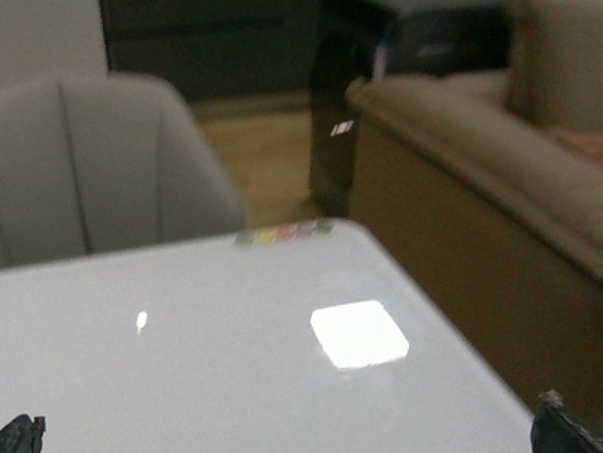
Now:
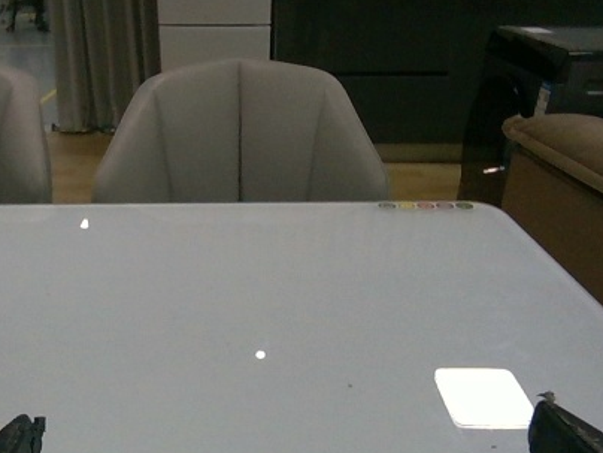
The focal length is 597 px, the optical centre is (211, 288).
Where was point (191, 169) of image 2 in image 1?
[22, 210]
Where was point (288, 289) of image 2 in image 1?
[149, 379]
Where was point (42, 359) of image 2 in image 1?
out of view
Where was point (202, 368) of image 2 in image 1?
out of view
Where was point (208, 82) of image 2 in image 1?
[25, 108]
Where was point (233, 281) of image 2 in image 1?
[85, 378]
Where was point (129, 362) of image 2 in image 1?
out of view
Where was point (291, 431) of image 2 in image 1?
out of view
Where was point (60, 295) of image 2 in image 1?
out of view
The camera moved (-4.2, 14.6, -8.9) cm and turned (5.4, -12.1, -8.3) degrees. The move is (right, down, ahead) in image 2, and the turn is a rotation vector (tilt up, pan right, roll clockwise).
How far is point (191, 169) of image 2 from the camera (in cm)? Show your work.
Same point in image 1: (22, 210)
Lens distortion: small
Without the rotation = (22, 210) rotated by (-5.4, 12.1, 8.3) degrees = (163, 252)
Disparity in y = 252 - 169 = 83 px
Pixels from centre = 252 - 288 = -36 px
Depth = (focal length * move down - pixels from centre * move ahead) / disparity = (597 * 14.6 - (-36) * (-8.9)) / 83 = (8716.2 - 320.4) / 83 = 8395.8 / 83 = 101.2 cm
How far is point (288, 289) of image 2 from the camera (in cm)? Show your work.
Same point in image 1: (149, 379)
Lens distortion: small
Without the rotation = (149, 379) rotated by (-5.4, 12.1, 8.3) degrees = (258, 436)
Disparity in y = 436 - 289 = 147 px
Pixels from centre = 436 - 288 = 148 px
Depth = (focal length * move down - pixels from centre * move ahead) / disparity = (597 * 14.6 - 148 * (-8.9)) / 147 = (8716.2 - (-1317.2)) / 147 = 10033.4 / 147 = 68.3 cm
